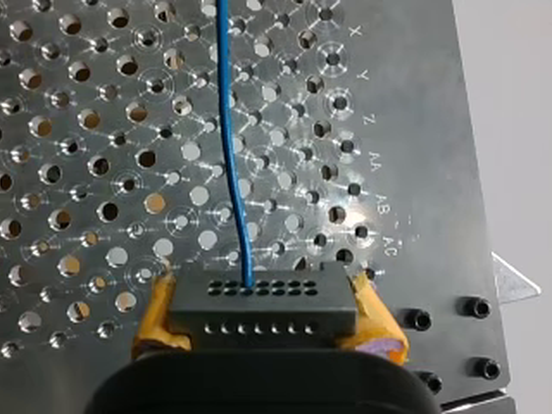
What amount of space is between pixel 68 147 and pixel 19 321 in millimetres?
76

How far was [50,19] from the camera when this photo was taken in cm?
21.7

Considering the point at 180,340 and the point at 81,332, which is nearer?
the point at 180,340

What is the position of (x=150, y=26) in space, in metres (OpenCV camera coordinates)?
(-0.054, -0.078, 0.224)

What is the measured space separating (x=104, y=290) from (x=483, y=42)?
0.225 metres

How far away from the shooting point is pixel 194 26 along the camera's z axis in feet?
0.747

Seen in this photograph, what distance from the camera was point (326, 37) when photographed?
239 mm

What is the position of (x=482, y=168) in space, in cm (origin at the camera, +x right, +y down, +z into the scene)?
(10.6, -2.0, 27.4)

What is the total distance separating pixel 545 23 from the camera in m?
0.286

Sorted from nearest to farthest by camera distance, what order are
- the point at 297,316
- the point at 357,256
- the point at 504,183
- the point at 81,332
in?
the point at 297,316 < the point at 81,332 < the point at 357,256 < the point at 504,183

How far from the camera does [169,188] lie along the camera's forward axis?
0.741ft

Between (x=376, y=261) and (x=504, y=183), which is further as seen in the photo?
(x=504, y=183)

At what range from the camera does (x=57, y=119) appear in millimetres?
218

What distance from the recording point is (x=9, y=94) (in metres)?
0.214

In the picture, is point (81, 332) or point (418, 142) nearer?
point (81, 332)

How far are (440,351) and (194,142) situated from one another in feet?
0.495

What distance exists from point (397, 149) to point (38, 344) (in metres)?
0.181

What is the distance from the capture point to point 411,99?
0.807 ft

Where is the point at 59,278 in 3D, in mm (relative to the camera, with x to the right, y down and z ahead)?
(-92, 30, 218)

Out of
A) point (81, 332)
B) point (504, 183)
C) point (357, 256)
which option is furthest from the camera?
point (504, 183)

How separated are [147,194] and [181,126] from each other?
0.033 m

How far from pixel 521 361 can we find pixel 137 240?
0.679ft

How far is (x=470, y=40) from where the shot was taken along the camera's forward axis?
0.905ft
